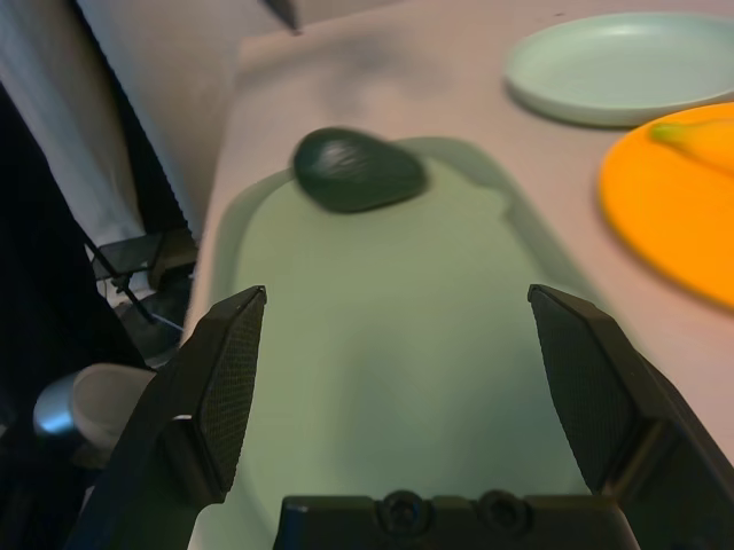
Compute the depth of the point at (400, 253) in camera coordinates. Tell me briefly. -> Its depth is about 29 cm.
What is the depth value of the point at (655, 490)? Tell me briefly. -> 8 cm, roughly.
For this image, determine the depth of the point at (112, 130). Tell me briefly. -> Its depth is about 101 cm.
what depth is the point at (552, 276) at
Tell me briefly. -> That's 25 cm.
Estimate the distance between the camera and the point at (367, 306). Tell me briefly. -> Somewhere near 26 cm.
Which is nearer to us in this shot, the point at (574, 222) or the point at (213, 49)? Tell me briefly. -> Looks like the point at (574, 222).
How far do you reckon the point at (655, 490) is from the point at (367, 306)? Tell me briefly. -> ~19 cm
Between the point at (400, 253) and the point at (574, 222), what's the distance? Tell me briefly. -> They're about 11 cm apart.
